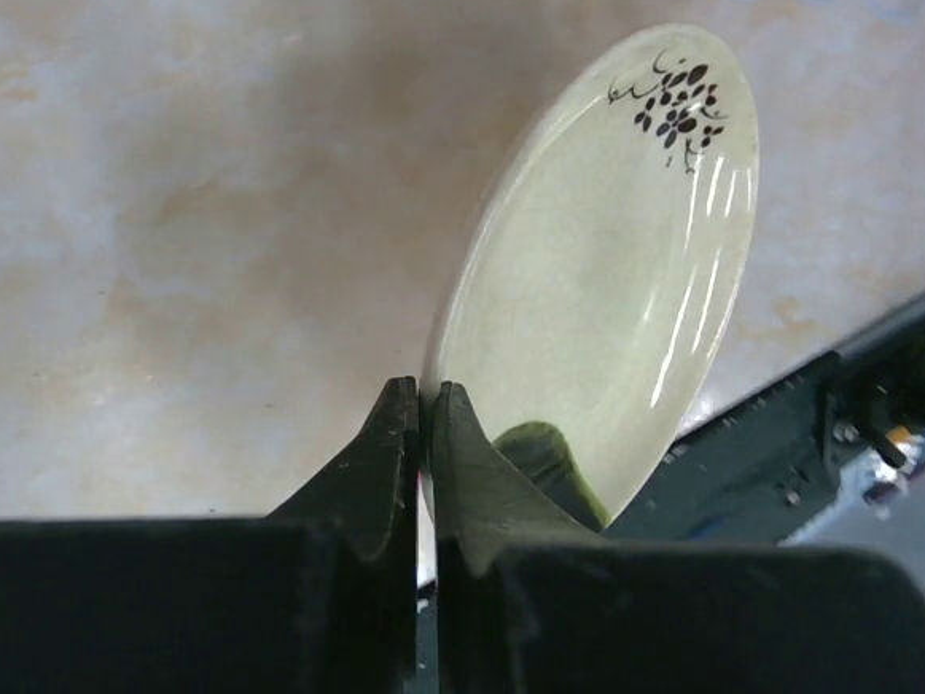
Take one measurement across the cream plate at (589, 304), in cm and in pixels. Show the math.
Physical size ≈ 11.4 cm
Edge pixels: (523, 434), (719, 41)
Size in the image = √((719 − 523)² + (434 − 41)²) = 439 px
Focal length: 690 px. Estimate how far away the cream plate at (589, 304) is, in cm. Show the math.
Distance from the camera = focal length × physical size / size in the image = 690 × 11.4 / 439 = 17.9 cm
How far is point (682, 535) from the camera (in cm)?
37.1
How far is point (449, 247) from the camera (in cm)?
24.4
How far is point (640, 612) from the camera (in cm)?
3.1
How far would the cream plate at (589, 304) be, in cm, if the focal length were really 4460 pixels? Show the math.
Distance from the camera = focal length × physical size / size in the image = 4460 × 11.4 / 439 = 115.8 cm
